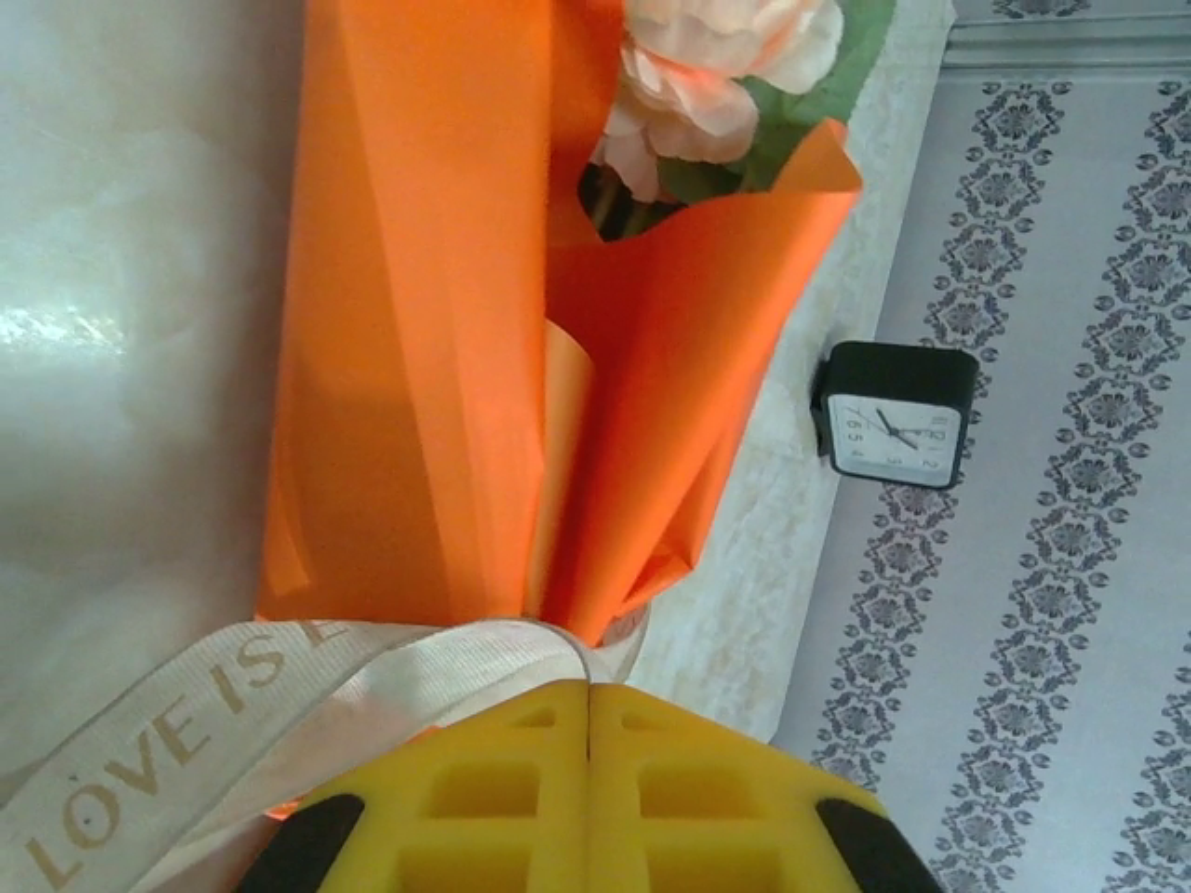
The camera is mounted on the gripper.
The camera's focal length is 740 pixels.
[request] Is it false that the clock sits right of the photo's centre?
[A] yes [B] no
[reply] B
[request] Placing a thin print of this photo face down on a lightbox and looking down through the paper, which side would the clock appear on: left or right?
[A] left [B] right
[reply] A
